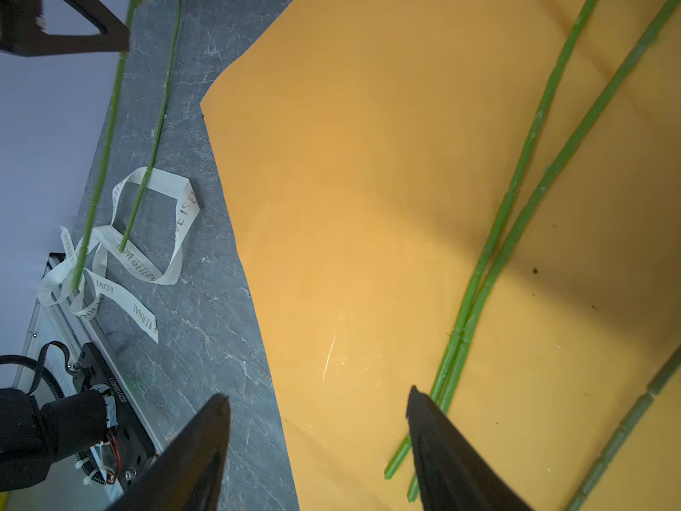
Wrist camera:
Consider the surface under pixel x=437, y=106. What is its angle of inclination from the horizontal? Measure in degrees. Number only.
1
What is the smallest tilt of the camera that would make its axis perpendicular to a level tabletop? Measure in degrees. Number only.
26
